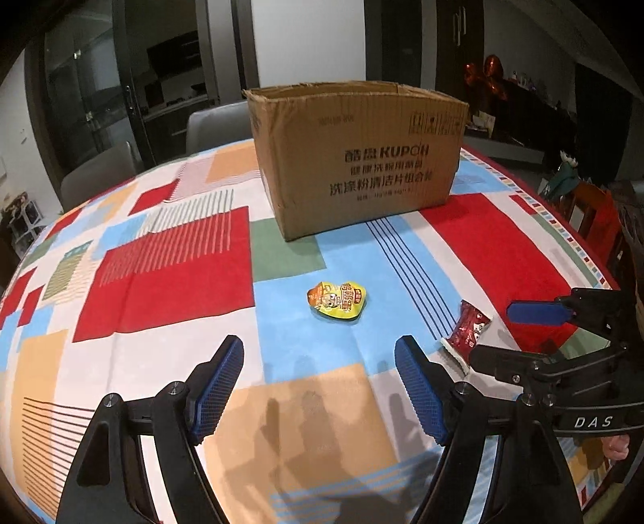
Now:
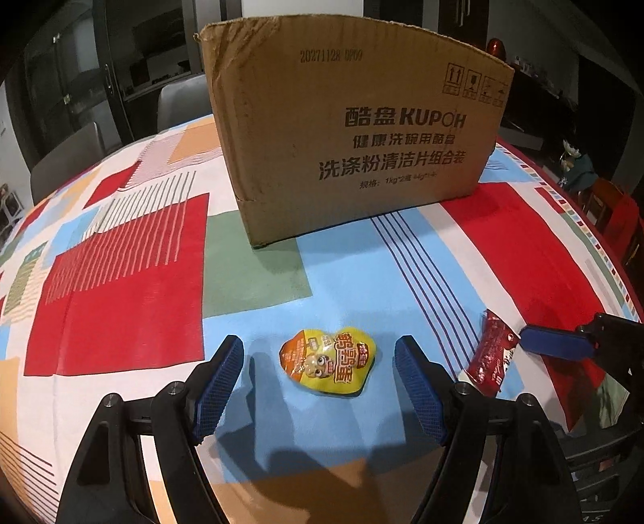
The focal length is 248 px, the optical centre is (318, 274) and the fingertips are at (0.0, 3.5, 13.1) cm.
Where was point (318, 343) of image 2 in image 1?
[331, 287]
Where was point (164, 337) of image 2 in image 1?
[222, 296]
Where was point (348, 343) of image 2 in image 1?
[348, 287]
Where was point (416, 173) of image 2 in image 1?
[396, 189]
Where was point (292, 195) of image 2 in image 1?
[313, 206]
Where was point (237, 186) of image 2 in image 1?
[280, 202]
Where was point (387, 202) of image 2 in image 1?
[377, 210]
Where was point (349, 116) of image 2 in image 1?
[347, 155]
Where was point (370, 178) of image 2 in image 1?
[363, 194]
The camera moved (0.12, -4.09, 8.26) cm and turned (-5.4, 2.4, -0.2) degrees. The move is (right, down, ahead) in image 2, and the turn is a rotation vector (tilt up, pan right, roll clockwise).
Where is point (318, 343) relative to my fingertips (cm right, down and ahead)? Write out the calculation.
Match in image 1: (331, 287)
Lens distortion: small
With the camera's turn undone = (331, 287) rotated by (5.4, -2.4, 0.2) degrees = (321, 264)
Disparity in y = 264 − 343 = -79 px
Pixels from centre = 264 − 274 = -10 px
Depth = (focal length × move down − pixels from centre × move ahead) ÷ disparity = (248 × (-4.09) − (-10) × 8.26) ÷ (-79) = (-1014.32 − (-82.6)) ÷ (-79) = -931.72 ÷ (-79) = 11.8 cm
Right of the camera = (x − centre x) × depth ÷ focal length = (318 − 318) × 11.8 ÷ 248 = 0.0 cm
Down from the camera = (y − centre y) × depth ÷ focal length = (343 − 274) × 11.8 ÷ 248 = 3.3 cm
From the fingertips = (right, down, depth) − fingertips = (0.0, 3.3, 11.8) − (0.0, 3.5, 13.1) = (0.0, -0.2, -1.3) cm
Would the fingertips close on that exact spot? yes
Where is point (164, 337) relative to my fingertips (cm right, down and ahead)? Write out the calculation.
Match in image 1: (222, 296)
Lens distortion: too large to triangulate
Depth by eye ≈ 13.4 cm
Right of the camera ≈ -10.0 cm
Down from the camera ≈ 4.1 cm
From the fingertips = (right, down, depth) − fingertips = (-10.0, 4.1, 13.4) − (0.0, 3.5, 13.1) = (-10.0, 0.6, 0.3) cm
Would the fingertips close on that exact spot? no
